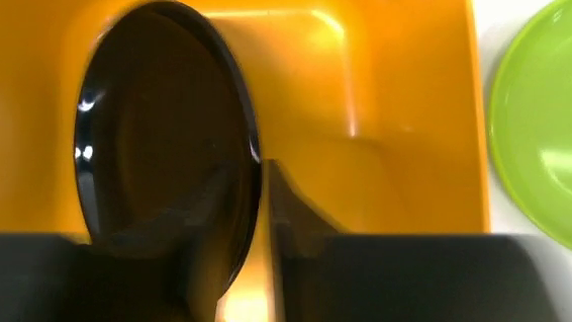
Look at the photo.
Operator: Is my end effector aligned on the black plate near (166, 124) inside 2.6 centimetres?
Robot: no
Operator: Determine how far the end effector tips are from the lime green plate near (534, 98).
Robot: 17.2 centimetres
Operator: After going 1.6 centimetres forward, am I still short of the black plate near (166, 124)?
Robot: yes
